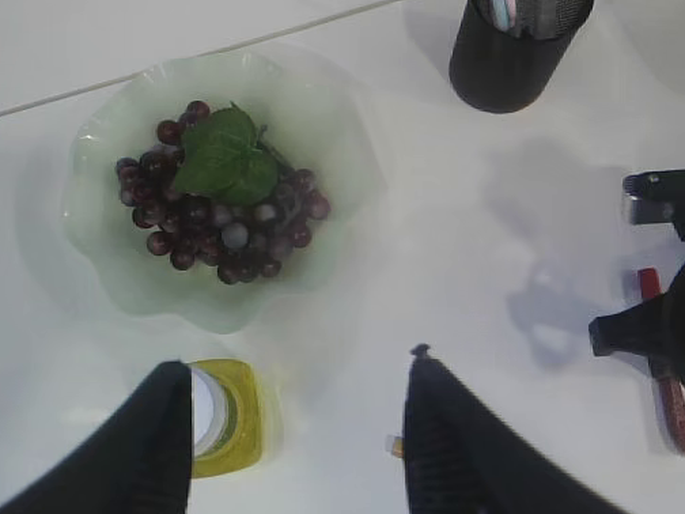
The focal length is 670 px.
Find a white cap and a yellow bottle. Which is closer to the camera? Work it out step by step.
White cap: at (209, 400), depth ≈ 29.5 cm
Yellow bottle: at (231, 427), depth ≈ 32.9 cm
Comparison: 29.5 < 32.9
Closer: white cap
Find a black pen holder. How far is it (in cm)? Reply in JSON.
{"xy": [499, 70], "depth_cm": 49.5}
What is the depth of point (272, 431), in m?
0.484
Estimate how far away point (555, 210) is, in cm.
52.1
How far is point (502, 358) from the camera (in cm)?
48.8
